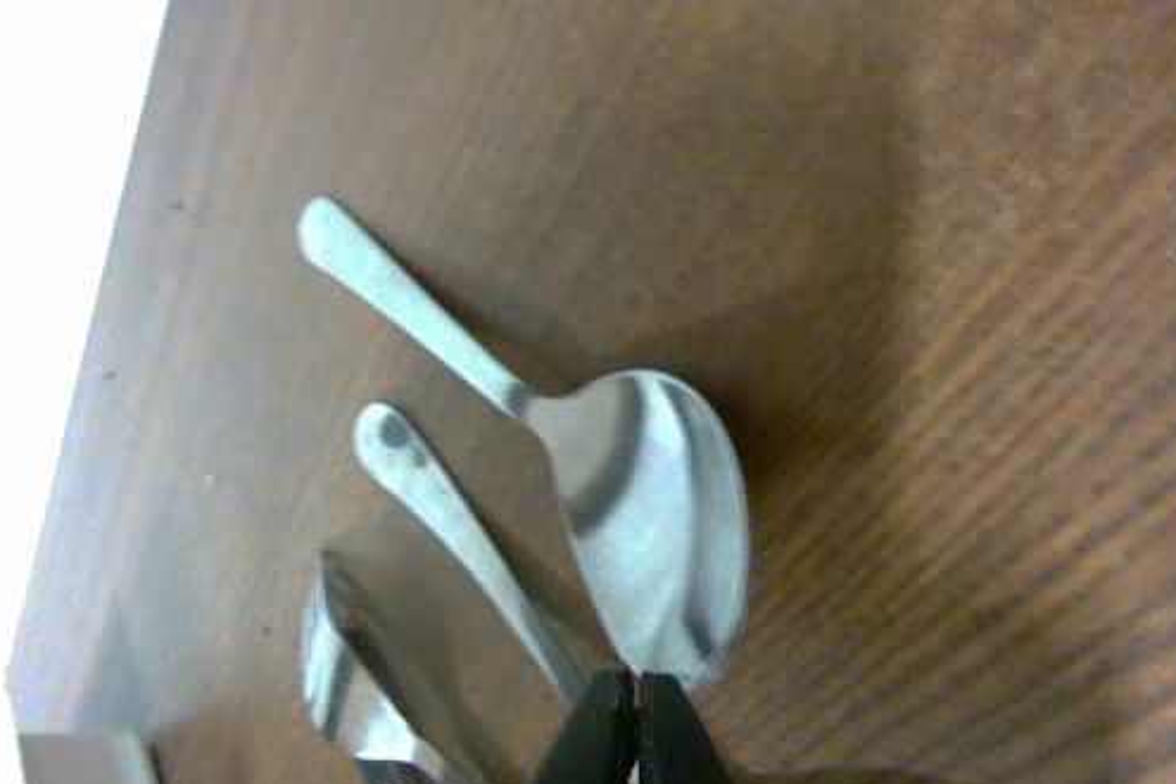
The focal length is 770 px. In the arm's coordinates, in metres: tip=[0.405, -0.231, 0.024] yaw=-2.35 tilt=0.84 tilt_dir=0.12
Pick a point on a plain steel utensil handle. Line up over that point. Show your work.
Plain steel utensil handle: at (400, 462)
Going straight down, the gripper lands at: (772, 656)
Gap right in the image ≈ -0.106 m
Gap up in the image ≈ 0.030 m
Image right, in the arm's axes = (cos(yaw), sin(yaw)) = (cos(-2.35), sin(-2.35)) = (-0.703, -0.711)
Image up, in the arm's axes = (-sin(yaw), cos(yaw)) = (0.711, -0.703)
Move = gap right × image right + gap up × image up = -0.106 × (-0.703, -0.711) + 0.030 × (0.711, -0.703) = (0.096, 0.054) m
Target = tip + move = (0.405, -0.231) + (0.096, 0.054) = (0.501, -0.177) m
Distance to move = √(0.096² + 0.054²) = 0.110 m
Lined up before the move (within 0.02 m)? 0.110 ≥ 0.02, so no
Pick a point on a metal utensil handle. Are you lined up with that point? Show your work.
Metal utensil handle: at (340, 248)
Going straight down, the gripper lands at: (772, 656)
Gap right in the image ≈ -0.135 m
Gap up in the image ≈ 0.089 m
Image right, in the arm's axes = (cos(yaw), sin(yaw)) = (cos(-2.35), sin(-2.35)) = (-0.703, -0.711)
Image up, in the arm's axes = (-sin(yaw), cos(yaw)) = (0.711, -0.703)
Move = gap right × image right + gap up × image up = -0.135 × (-0.703, -0.711) + 0.089 × (0.711, -0.703) = (0.158, 0.033) m
Target = tip + move = (0.405, -0.231) + (0.158, 0.033) = (0.563, -0.198) m
Distance to move = √(0.158² + 0.033²) = 0.161 m
Lined up (within 0.02 m)? 0.161 ≥ 0.02, so no
